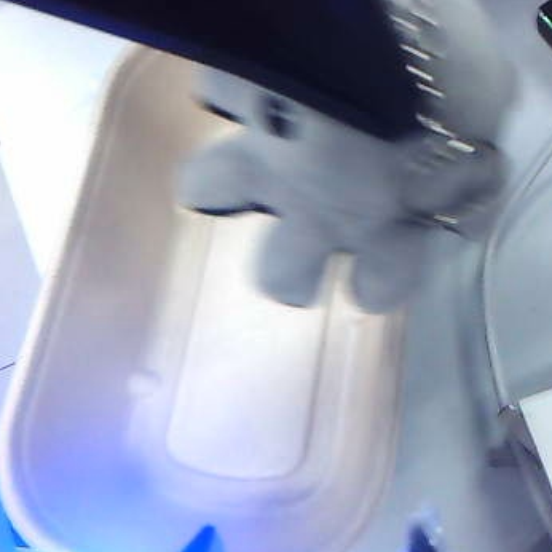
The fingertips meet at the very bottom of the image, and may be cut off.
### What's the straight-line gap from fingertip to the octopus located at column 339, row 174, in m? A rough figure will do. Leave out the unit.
0.08

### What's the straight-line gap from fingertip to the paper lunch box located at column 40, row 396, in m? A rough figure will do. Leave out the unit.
0.15

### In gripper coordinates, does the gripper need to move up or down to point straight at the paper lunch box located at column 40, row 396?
down

